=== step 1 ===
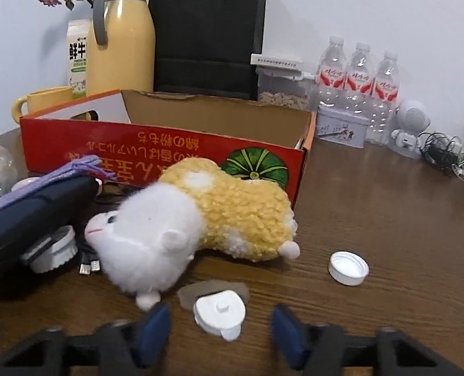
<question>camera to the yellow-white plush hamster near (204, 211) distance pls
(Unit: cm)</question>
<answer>19.4 centimeters</answer>
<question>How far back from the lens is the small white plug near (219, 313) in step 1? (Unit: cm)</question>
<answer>15.6 centimeters</answer>
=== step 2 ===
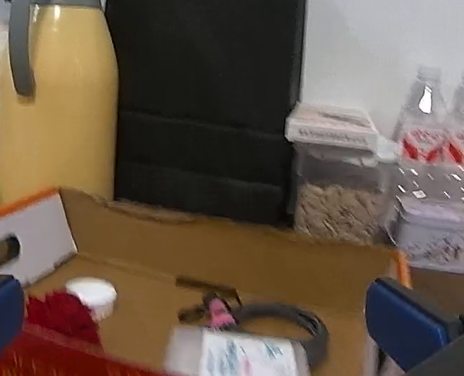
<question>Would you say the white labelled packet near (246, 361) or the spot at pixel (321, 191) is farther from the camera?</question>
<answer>the spot at pixel (321, 191)</answer>
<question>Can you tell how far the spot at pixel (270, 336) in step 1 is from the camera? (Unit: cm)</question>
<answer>15.6 centimeters</answer>
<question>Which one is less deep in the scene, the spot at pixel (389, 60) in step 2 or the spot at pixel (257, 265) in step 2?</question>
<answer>the spot at pixel (257, 265) in step 2</answer>
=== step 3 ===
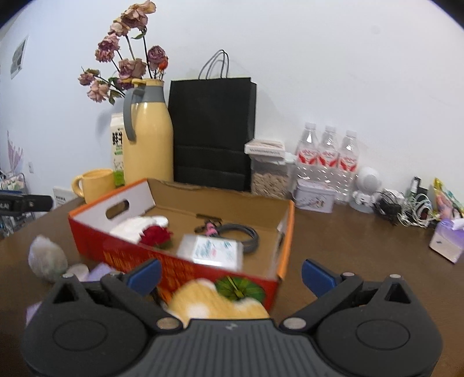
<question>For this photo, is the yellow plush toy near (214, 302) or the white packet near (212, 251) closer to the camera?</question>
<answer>the yellow plush toy</answer>
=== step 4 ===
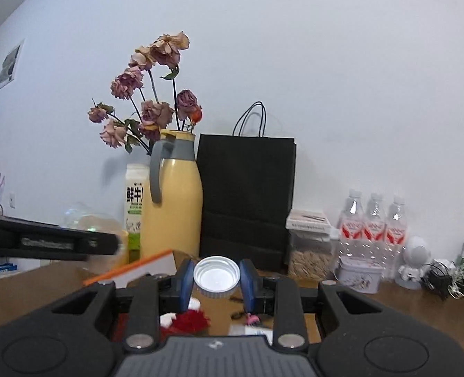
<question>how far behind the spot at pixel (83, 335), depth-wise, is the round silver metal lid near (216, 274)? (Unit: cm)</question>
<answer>7.4 centimeters</answer>
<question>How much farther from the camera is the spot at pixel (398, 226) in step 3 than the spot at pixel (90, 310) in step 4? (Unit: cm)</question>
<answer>42.1 centimeters</answer>
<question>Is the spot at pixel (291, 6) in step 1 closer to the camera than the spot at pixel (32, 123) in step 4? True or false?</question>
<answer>true</answer>
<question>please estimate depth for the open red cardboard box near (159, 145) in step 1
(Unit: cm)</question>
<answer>26.8 centimeters</answer>
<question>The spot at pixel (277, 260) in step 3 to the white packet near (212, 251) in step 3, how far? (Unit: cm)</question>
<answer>8.5 centimeters</answer>
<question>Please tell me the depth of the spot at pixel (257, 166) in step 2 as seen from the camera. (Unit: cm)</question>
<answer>61.6 centimeters</answer>
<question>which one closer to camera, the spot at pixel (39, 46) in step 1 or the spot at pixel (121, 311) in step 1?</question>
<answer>the spot at pixel (121, 311) in step 1</answer>
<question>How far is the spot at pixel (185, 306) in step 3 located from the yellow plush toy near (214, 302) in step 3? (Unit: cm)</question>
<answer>2.7 centimeters</answer>
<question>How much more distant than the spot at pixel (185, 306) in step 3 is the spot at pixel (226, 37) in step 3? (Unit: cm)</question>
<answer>36.0 centimeters</answer>
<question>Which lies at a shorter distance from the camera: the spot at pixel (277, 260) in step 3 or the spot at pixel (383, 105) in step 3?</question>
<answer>the spot at pixel (277, 260) in step 3</answer>
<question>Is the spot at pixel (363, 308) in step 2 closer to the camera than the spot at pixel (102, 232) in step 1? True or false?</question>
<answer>false</answer>
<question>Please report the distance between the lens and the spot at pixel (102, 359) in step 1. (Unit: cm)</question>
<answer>6.4 centimeters</answer>
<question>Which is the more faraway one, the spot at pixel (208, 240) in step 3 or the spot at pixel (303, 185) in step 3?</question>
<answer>the spot at pixel (303, 185) in step 3</answer>
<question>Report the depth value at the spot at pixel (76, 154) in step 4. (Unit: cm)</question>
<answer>96.6 centimeters</answer>
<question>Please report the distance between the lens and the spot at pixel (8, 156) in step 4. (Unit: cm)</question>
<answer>121.7 centimeters</answer>
